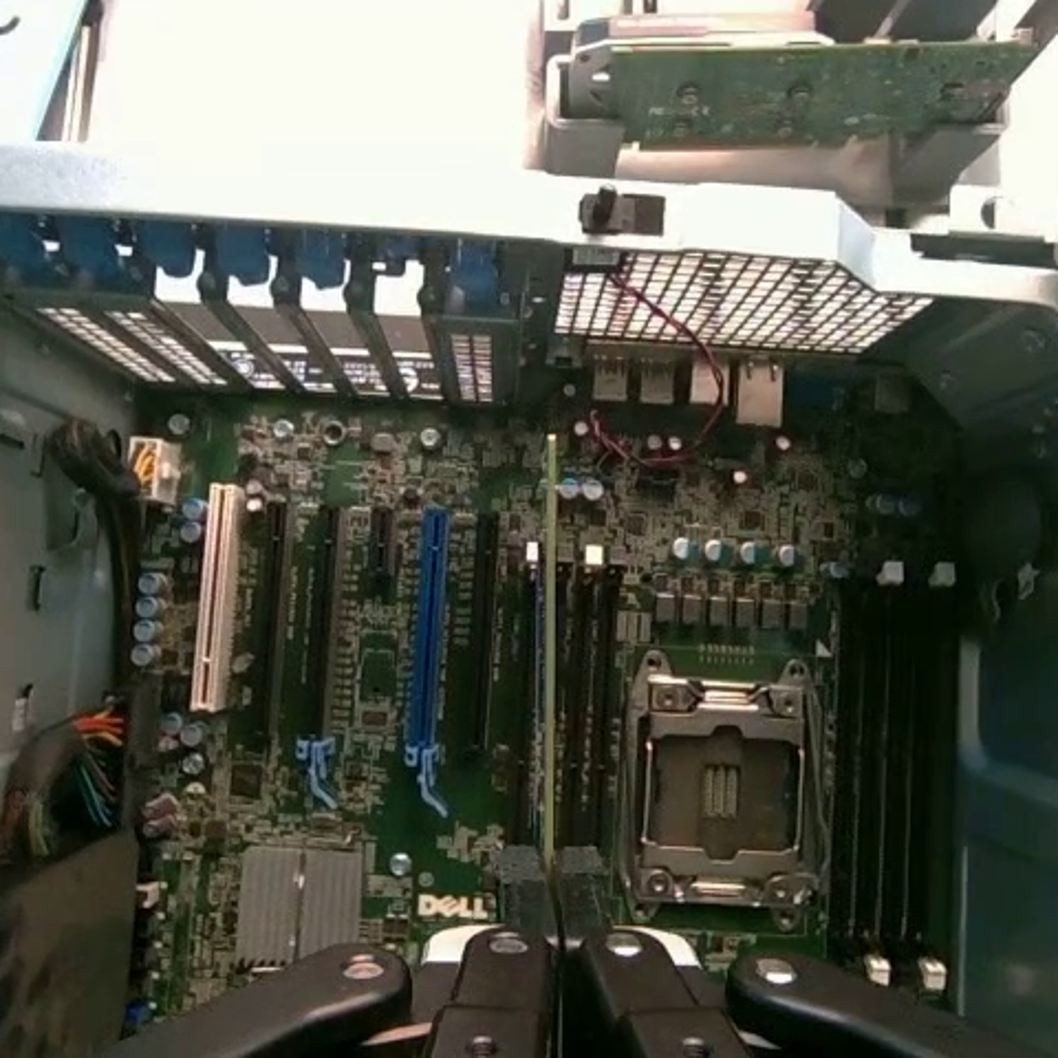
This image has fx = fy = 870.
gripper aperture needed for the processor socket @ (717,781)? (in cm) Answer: I'd estimate 7.3 centimetres.
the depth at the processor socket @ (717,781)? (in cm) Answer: That's 33.2 centimetres.
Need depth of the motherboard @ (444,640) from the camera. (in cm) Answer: Maybe 33.8 centimetres.
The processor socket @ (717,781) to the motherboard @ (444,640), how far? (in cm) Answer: About 11.8 centimetres, straight-line.
